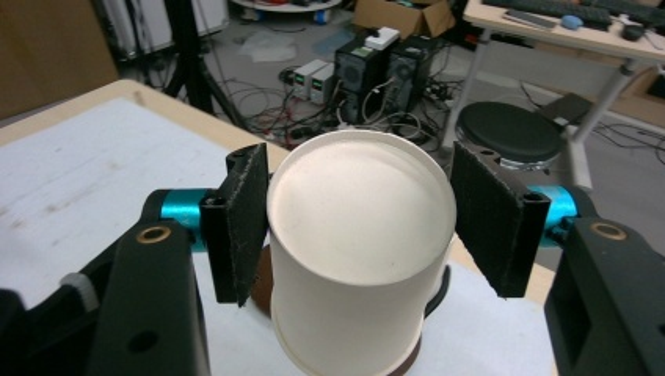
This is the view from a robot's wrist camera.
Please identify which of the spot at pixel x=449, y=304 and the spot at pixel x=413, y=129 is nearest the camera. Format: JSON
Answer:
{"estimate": "spot at pixel x=449, y=304"}
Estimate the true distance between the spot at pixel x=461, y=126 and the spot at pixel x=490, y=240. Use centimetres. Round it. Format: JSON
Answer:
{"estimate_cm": 106}
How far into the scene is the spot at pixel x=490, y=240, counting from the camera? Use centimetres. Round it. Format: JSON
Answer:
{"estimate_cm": 9}
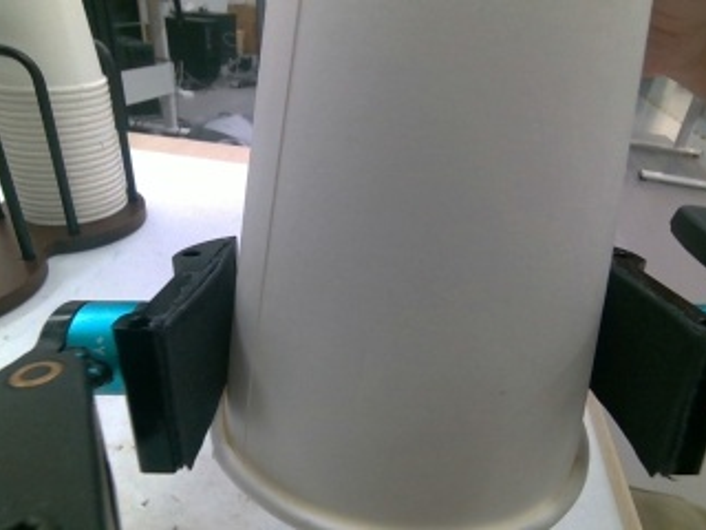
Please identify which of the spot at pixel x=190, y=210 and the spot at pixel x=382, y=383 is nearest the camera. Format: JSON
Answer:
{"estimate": "spot at pixel x=382, y=383"}
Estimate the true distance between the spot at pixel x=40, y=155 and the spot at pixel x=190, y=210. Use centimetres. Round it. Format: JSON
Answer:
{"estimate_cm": 12}
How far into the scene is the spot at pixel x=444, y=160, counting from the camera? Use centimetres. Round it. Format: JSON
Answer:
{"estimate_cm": 6}
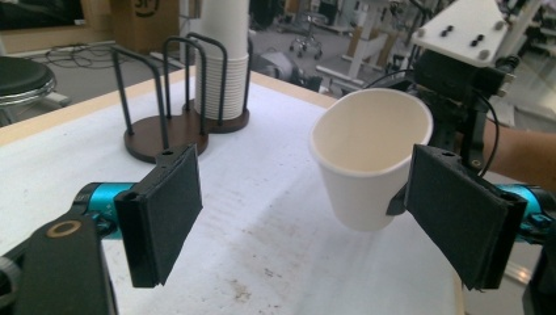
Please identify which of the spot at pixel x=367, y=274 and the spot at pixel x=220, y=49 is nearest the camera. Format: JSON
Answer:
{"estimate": "spot at pixel x=367, y=274"}
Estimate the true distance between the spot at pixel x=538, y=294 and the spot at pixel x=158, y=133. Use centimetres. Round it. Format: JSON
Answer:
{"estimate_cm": 39}
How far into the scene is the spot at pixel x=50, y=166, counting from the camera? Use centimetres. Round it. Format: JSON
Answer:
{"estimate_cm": 32}
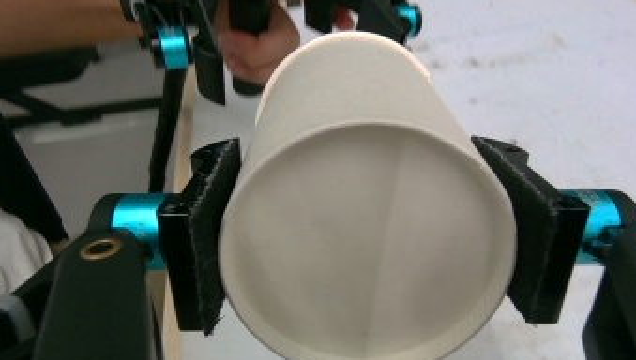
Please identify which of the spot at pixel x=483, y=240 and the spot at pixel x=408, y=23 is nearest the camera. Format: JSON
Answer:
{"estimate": "spot at pixel x=483, y=240"}
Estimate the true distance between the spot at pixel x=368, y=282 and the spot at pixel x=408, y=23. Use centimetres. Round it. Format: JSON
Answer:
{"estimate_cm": 14}
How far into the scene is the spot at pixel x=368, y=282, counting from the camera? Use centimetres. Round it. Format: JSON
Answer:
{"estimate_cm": 8}
